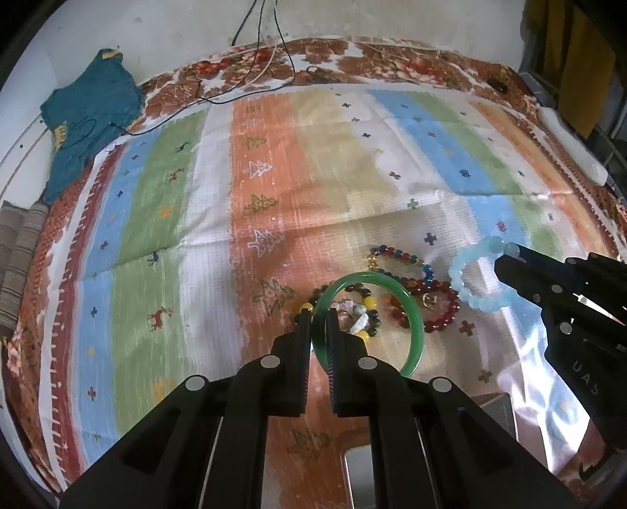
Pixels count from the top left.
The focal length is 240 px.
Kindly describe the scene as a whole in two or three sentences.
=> A multicoloured striped cloth with small printed motifs is spread over a brown and red floral fabric. Several beaded bracelets and a green bangle are near the centre, where the dark jaws of a gripper reach in from the bottom edge. Another black mechanical arm enters from the right, and a teal cloth item lies at the upper left.
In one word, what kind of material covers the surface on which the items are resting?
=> Cloth
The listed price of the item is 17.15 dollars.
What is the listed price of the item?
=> The listed price of the item is 17.15 dollars.
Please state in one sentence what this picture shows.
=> A black gripper is positioned at a green ring-shaped bangle, with several beaded bracelets lying nearby on a striped cloth.
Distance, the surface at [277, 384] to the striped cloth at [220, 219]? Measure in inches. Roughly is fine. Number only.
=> 10
